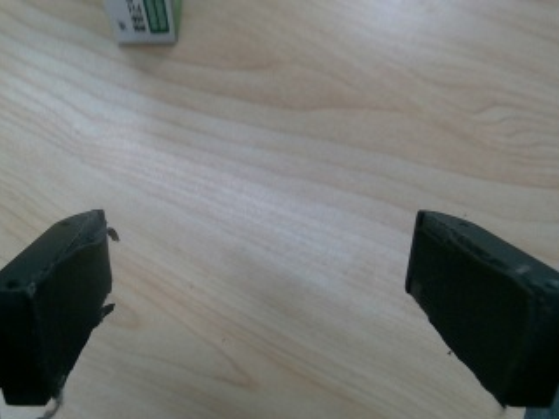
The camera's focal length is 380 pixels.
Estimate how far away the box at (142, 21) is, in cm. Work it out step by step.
Actual size ≈ 2.7 cm
Edge pixels: (112, 21), (177, 21)
Apparent size = 177 - 112 = 65 px
Distance = focal length · actual size / apparent size = 380 · 2.7 / 65 = 15.8 cm
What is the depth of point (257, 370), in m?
0.14
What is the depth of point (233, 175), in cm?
16.1
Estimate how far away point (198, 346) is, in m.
0.14
